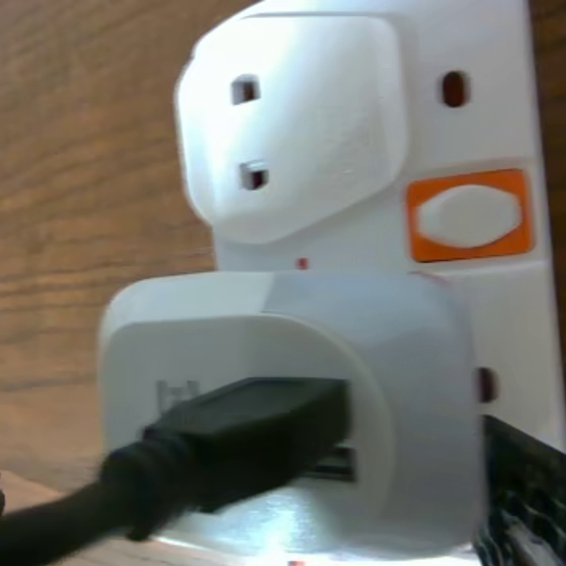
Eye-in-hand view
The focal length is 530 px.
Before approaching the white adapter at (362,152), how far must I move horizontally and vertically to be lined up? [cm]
2.9 right; 5.3 up
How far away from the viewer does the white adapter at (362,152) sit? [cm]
10.0
